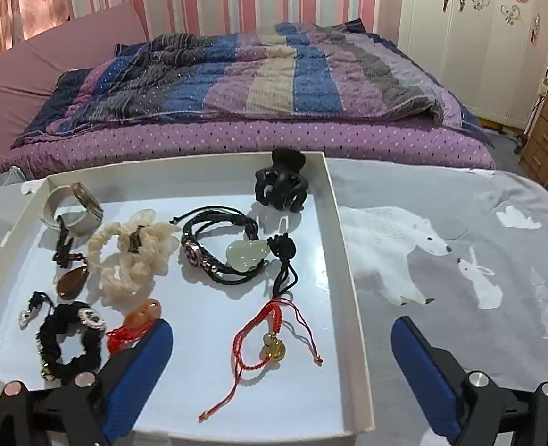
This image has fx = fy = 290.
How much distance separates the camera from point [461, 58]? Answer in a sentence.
Point [461, 58] sits about 167.5 cm away.
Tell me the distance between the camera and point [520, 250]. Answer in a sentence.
It's 22.3 cm away.
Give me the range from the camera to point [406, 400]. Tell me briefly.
Approximately 15.0 cm.
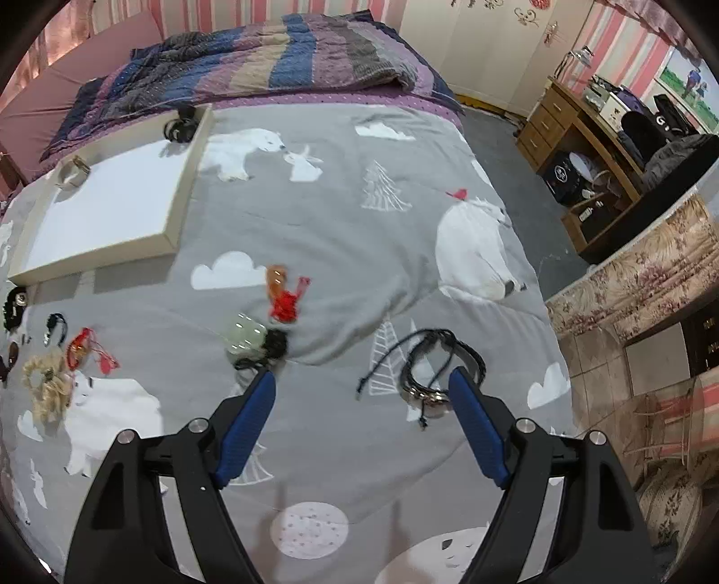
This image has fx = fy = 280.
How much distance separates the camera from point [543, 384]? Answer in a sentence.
Point [543, 384] sits about 21.8 cm away.
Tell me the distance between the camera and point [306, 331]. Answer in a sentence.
It's 21.0 cm away.
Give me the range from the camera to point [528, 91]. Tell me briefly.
Approximately 174.1 cm.
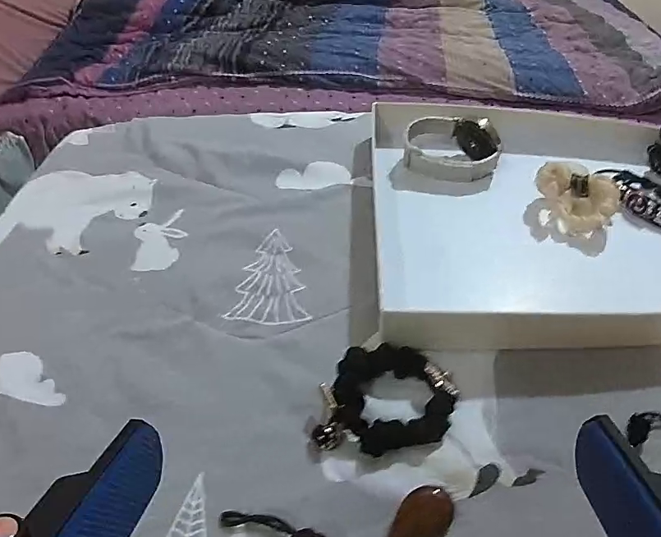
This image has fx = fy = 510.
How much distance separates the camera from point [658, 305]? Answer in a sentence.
Point [658, 305] sits about 29.4 cm away.
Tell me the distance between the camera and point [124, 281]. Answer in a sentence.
It's 32.5 cm away.
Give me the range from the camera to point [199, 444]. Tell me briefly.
Approximately 24.1 cm.
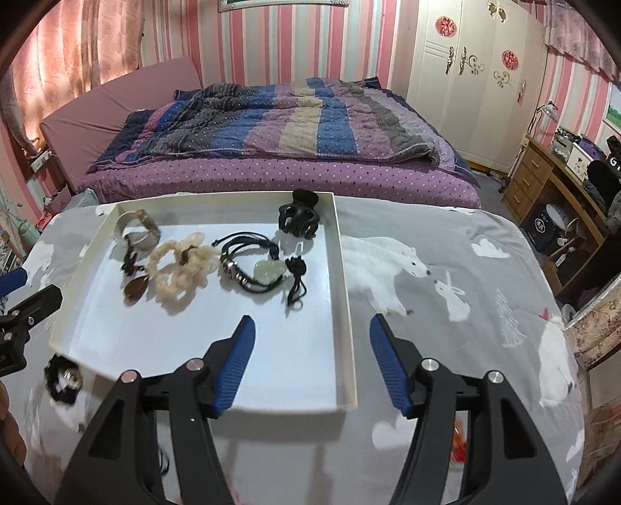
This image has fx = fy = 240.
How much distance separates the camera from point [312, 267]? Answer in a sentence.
Point [312, 267] sits about 25.6 cm away.
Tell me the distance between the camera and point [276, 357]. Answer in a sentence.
It's 19.2 cm away.
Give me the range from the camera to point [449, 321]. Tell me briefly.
Approximately 21.4 cm.
